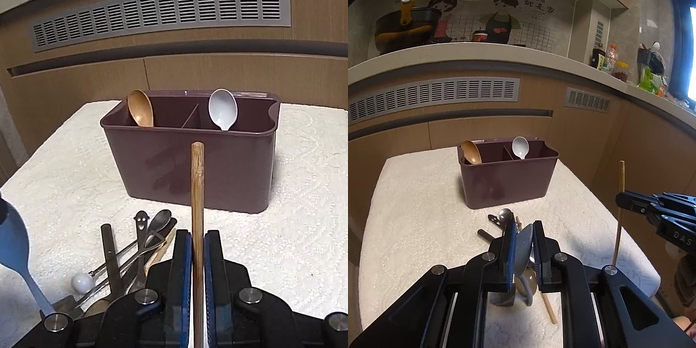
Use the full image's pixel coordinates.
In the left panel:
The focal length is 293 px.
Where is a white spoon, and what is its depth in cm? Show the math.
Position in the image: (222, 109)
Opposite edges: (208, 109), (237, 109)
Apparent size = 237 - 208 = 29 px
Real size ≈ 3.3 cm
Depth = focal length × real size / apparent size = 293 × 3.3 / 29 = 33.3 cm
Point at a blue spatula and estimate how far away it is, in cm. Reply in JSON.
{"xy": [9, 244], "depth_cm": 16.0}
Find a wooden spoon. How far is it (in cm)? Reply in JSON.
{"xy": [140, 109], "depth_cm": 35.1}
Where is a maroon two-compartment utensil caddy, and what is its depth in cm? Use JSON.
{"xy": [238, 168], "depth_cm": 28.6}
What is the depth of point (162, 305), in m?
0.076
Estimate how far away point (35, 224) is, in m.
0.339
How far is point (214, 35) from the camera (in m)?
0.497
